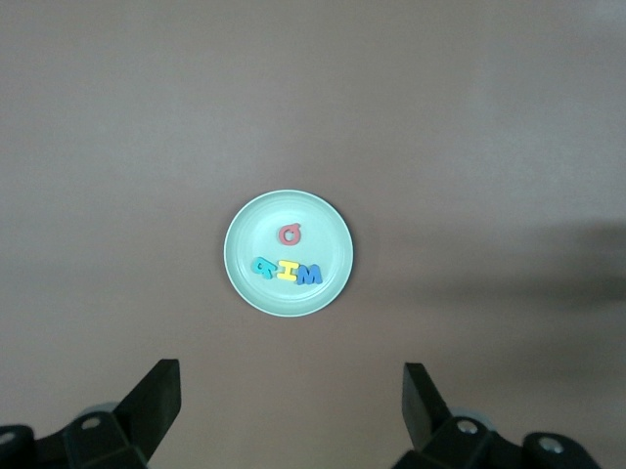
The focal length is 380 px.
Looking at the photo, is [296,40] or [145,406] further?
[296,40]

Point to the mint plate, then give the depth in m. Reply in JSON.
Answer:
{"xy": [242, 278], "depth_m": 0.604}

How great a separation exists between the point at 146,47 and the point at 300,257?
39.7 centimetres

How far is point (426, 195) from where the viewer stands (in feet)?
1.95

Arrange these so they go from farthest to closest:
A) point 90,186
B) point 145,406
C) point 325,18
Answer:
point 90,186, point 325,18, point 145,406

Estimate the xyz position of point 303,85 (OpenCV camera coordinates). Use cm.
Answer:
(-1.9, -23.3, 57.4)

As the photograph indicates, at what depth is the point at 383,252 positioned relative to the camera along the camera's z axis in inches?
23.88

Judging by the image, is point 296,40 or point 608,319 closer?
point 296,40

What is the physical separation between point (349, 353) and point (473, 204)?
0.31 meters

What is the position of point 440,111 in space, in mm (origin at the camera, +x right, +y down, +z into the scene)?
(190, -194, 576)

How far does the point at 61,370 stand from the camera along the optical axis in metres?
0.64

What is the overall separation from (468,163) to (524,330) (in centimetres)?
29.2

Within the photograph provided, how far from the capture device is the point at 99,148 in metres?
0.59

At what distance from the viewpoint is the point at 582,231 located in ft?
1.97

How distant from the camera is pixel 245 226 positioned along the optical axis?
1.947ft

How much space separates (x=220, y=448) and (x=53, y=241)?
0.45m

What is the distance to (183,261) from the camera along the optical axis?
61.3 cm

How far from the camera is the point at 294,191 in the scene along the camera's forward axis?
1.869ft
